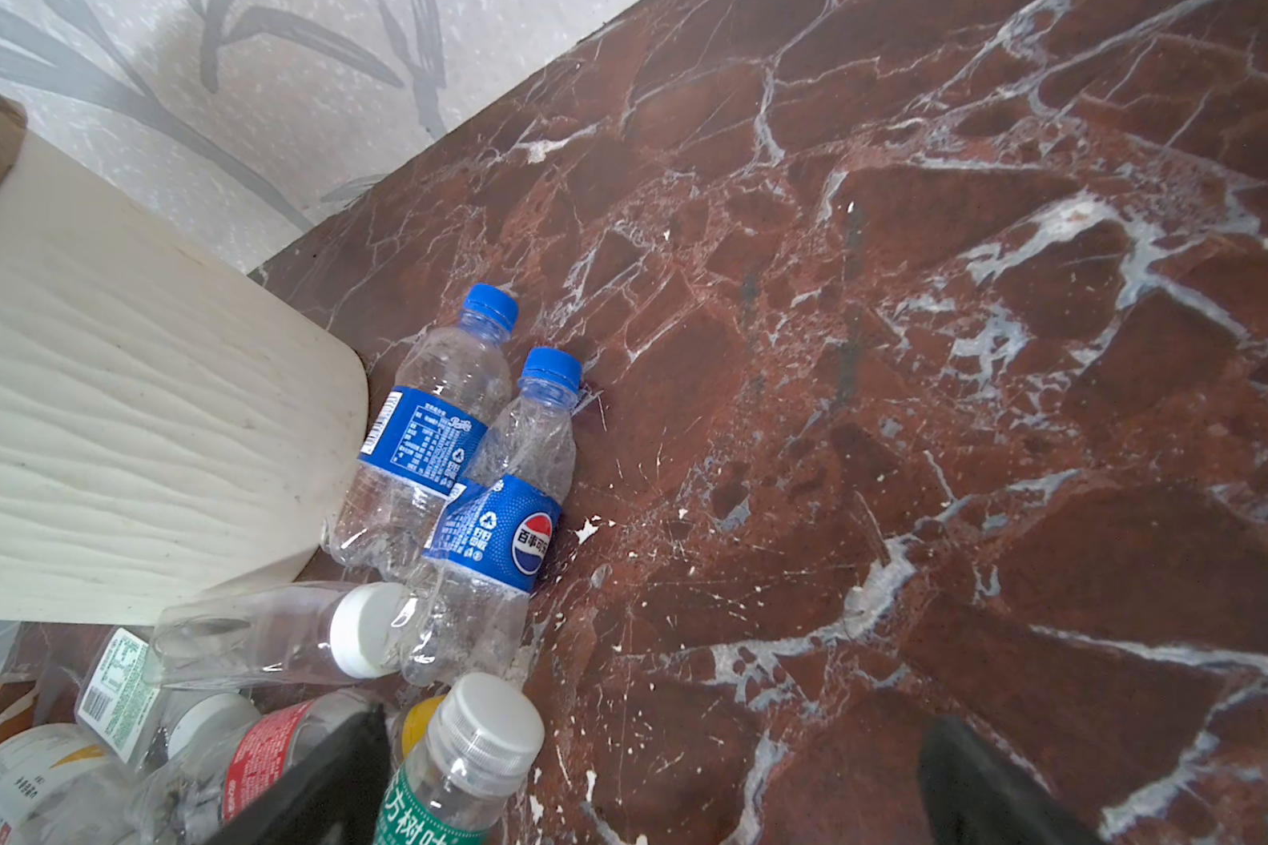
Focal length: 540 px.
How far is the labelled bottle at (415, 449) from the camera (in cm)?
27.0
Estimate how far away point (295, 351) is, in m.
0.360
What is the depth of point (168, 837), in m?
0.243
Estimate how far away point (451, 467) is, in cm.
28.2
